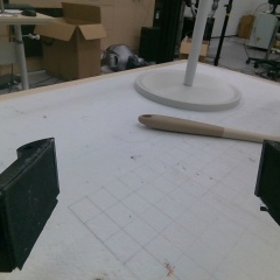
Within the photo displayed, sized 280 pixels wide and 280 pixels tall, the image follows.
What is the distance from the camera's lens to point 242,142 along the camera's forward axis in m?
0.349

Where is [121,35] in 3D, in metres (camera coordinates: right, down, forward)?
(-0.229, -1.320, 3.188)

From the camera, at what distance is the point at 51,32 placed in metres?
2.176

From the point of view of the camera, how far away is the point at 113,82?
0.518 meters

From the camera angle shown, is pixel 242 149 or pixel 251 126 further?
pixel 251 126

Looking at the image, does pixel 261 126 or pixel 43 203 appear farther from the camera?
pixel 261 126

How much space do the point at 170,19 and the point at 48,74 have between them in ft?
4.977

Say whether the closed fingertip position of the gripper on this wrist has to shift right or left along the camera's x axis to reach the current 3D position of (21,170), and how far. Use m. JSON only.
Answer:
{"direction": "left", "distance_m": 0.040}

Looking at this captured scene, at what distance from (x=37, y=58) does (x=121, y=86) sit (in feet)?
7.549

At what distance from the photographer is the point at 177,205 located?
0.768ft

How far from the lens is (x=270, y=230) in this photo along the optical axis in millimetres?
219

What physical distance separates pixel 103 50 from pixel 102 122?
9.146ft

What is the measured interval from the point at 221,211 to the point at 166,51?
10.042ft

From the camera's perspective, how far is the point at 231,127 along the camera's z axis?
386mm

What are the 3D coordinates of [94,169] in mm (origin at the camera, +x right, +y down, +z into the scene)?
(-48, 32, 269)

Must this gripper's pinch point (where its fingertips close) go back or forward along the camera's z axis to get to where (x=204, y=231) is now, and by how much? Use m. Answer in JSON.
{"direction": "forward", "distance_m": 0.098}

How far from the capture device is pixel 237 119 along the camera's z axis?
414 mm

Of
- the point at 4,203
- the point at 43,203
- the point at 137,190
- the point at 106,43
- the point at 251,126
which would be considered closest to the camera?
the point at 4,203

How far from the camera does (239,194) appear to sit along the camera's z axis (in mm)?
256

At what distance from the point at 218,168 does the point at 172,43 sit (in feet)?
9.758

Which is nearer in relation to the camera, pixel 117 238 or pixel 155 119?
pixel 117 238

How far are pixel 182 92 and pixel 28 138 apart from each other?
0.281 m

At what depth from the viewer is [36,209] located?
78 mm

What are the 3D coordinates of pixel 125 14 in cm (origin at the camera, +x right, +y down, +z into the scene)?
(-18.1, -154.9, 311.1)

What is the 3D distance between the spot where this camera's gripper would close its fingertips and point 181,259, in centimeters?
11.2

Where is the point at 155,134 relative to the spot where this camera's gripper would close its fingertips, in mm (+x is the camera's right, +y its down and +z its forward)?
(15, -15, 232)

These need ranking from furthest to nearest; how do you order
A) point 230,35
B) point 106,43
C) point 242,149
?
point 230,35, point 106,43, point 242,149
